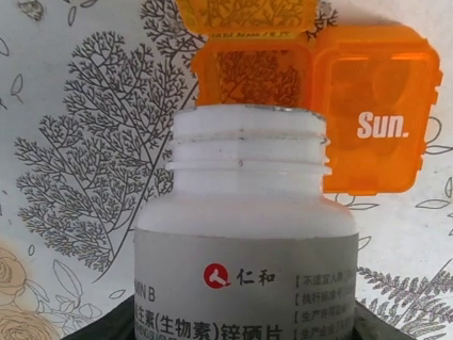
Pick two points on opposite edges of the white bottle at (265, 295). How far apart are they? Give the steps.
True span ≈ 4.5 cm
Edges: (136, 295), (353, 295)
Span in pixels = 353 - 136 = 217 px
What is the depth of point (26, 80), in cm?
13.6
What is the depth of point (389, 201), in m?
0.154
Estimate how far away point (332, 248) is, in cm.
9.0
